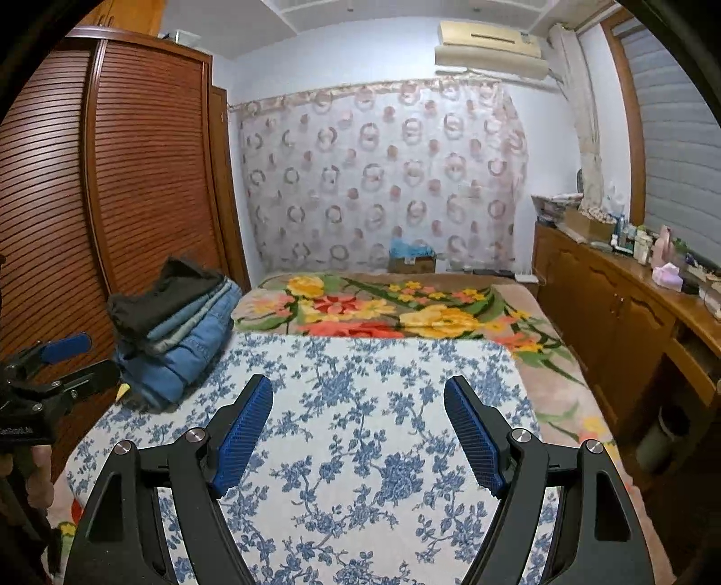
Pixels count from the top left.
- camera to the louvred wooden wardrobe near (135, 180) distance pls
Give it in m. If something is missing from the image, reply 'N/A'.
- That's 0.74m.
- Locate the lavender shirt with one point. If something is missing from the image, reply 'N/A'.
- N/A
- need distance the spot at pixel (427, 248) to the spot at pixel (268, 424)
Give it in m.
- Somewhere around 1.92m.
